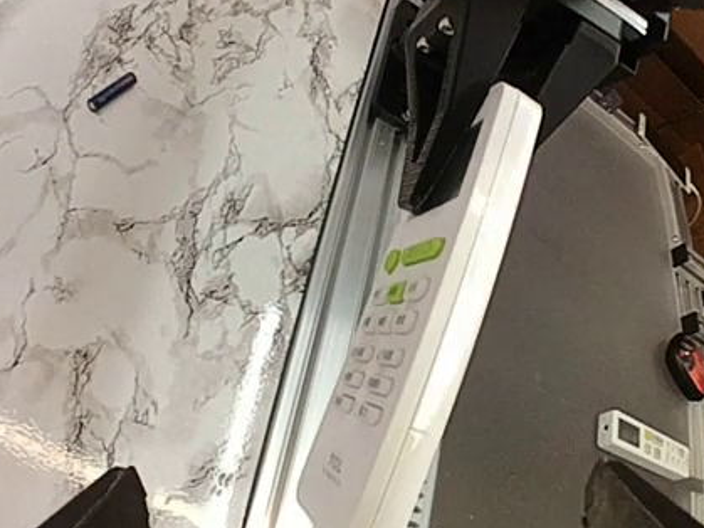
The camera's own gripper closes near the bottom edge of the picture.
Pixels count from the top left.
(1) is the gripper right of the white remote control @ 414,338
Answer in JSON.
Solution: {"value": false}
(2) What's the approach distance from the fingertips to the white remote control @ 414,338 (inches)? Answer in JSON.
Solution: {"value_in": 2.0}
